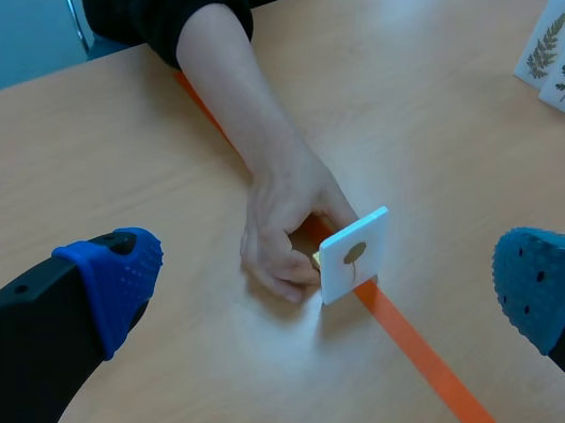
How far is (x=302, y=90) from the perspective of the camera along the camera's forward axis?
52.8cm

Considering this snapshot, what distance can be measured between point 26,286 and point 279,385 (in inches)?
10.15

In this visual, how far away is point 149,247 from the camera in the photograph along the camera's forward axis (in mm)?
108

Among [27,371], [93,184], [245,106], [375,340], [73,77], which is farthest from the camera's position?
[73,77]

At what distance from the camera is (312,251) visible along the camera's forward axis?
37.8 cm

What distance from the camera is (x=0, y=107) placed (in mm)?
523

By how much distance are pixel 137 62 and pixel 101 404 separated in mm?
442

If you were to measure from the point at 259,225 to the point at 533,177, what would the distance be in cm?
29.4

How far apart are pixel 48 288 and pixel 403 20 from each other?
66.8cm

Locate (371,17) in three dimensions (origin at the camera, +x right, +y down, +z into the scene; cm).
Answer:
(13.5, -29.3, 63.9)

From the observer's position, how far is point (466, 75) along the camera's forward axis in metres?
0.54

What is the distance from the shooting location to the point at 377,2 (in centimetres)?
66.8

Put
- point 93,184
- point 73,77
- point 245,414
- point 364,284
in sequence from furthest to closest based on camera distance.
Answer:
point 73,77 > point 93,184 > point 364,284 > point 245,414

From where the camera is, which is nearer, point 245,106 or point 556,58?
point 245,106

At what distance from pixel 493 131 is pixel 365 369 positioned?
317mm

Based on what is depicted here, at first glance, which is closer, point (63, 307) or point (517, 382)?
point (63, 307)

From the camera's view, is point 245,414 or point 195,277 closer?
point 245,414

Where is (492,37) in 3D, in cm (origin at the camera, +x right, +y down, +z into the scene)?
(30.0, -24.8, 59.6)

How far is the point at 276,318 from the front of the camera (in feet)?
1.11

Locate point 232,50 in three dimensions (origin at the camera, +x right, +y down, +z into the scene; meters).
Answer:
(-0.048, -0.155, 0.411)

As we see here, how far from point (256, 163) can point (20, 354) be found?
0.31m

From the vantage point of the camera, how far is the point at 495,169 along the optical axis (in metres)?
0.43

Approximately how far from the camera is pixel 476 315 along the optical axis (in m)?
0.33
